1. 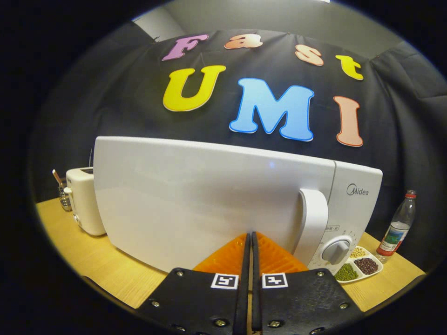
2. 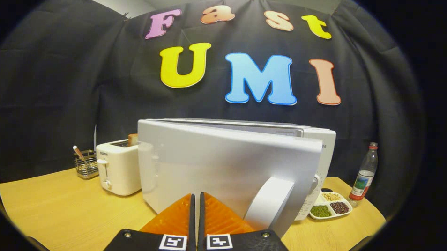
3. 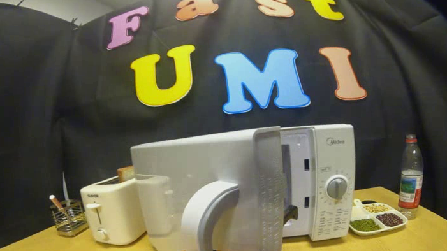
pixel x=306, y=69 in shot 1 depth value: 527 millimetres
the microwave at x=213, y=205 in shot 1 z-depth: 131 millimetres
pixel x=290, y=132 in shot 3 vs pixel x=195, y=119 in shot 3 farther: pixel x=195, y=119 in shot 3
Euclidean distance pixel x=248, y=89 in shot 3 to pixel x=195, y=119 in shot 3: 244 millimetres
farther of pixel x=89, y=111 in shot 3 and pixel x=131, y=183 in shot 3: pixel x=89, y=111 in shot 3
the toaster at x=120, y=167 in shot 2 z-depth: 315 millimetres
